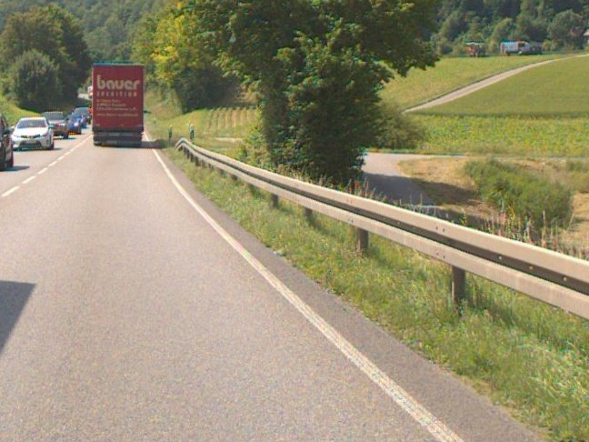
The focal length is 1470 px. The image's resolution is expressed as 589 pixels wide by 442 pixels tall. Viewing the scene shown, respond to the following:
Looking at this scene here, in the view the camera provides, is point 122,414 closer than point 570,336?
Yes

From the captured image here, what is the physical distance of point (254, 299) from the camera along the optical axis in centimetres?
1284

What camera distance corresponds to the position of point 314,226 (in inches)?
748

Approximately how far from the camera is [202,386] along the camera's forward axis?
28.2 ft

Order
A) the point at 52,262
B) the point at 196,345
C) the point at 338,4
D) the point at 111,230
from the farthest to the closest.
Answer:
1. the point at 338,4
2. the point at 111,230
3. the point at 52,262
4. the point at 196,345

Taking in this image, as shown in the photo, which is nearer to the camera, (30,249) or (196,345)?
(196,345)

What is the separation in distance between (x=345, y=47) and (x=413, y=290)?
32.3 meters

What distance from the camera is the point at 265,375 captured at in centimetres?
888

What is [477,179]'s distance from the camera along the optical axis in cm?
6673

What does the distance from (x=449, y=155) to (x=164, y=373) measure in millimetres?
70658

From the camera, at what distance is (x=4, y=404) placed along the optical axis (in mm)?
7842

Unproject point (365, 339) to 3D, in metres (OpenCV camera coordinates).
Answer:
(0.50, 0.80, 10.65)

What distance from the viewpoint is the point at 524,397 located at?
8443 millimetres

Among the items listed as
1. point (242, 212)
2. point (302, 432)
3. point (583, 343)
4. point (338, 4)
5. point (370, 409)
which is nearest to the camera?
point (302, 432)

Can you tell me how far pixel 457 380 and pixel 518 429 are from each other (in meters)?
1.42

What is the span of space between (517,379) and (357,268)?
5602 mm

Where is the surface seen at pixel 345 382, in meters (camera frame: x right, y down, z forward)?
(0.29, 0.90, 8.86)

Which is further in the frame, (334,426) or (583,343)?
(583,343)

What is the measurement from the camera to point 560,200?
5866cm

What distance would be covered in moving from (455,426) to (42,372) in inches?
101

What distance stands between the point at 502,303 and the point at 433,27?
36.1 metres

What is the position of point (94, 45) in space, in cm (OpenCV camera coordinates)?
(-971, -812, 7079)

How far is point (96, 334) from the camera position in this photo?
10501 mm
